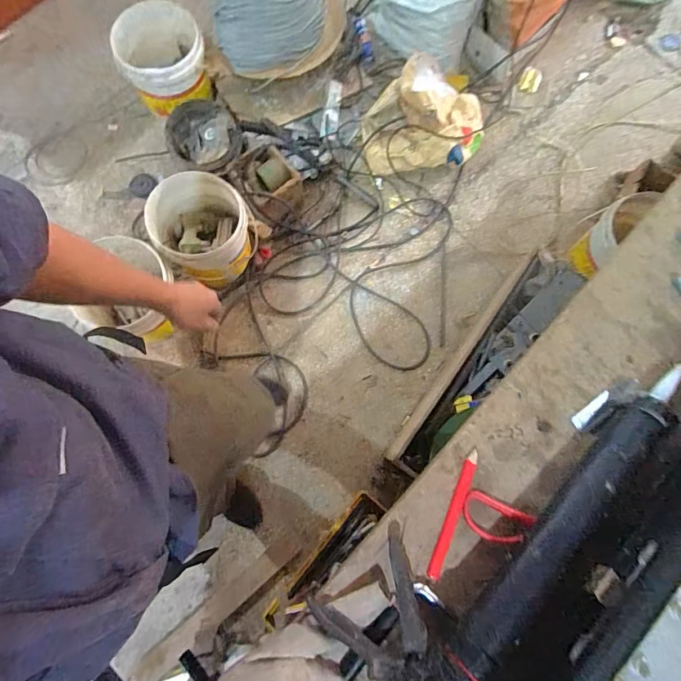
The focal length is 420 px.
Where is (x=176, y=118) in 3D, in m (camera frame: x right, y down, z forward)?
(-0.565, -0.764, 1.449)

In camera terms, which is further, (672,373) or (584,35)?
(584,35)

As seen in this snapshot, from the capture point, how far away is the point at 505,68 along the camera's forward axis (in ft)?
5.443

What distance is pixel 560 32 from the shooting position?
5.762 feet

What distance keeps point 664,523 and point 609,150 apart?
1.656 m

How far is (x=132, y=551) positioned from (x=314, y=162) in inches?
57.57

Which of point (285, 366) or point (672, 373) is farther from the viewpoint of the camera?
point (285, 366)

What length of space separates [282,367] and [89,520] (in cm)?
116.2

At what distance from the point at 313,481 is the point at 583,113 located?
5.780 feet

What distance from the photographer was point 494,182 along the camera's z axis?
159.2cm

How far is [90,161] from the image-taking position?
1605 mm

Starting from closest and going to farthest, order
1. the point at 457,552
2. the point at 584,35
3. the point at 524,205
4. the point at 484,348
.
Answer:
1. the point at 457,552
2. the point at 484,348
3. the point at 524,205
4. the point at 584,35

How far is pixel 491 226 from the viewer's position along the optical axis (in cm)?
155.9

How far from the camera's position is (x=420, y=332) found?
1.472 meters

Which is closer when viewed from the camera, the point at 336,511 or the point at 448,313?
the point at 336,511

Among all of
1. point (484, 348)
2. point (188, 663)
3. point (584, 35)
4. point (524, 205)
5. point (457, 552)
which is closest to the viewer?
point (457, 552)

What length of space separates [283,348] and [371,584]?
1013mm

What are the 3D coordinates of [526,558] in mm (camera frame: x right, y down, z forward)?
(209, 245, 474)

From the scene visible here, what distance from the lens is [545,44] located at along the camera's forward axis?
1.729 meters

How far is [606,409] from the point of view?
0.552 metres

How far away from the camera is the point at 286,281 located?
4.919ft

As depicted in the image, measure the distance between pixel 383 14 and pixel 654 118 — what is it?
112.1 centimetres

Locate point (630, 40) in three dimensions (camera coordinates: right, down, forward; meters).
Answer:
(1.213, -1.257, 1.762)
